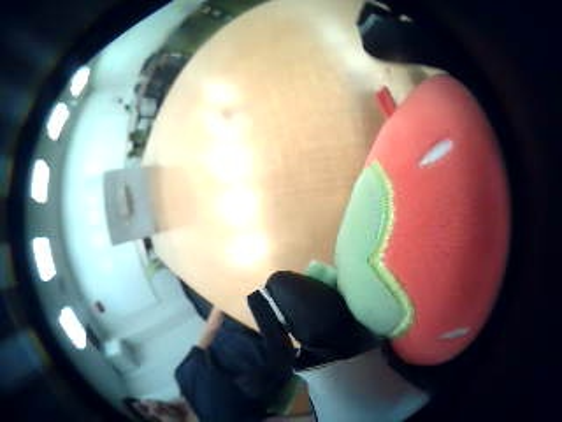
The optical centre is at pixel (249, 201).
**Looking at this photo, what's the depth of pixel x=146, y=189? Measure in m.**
0.366 metres

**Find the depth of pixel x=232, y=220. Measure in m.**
0.153 metres

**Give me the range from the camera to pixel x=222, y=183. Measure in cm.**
15.5 centimetres

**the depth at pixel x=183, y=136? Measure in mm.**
204 millimetres

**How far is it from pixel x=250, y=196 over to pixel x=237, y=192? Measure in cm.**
1.7 centimetres

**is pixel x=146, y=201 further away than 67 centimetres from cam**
No

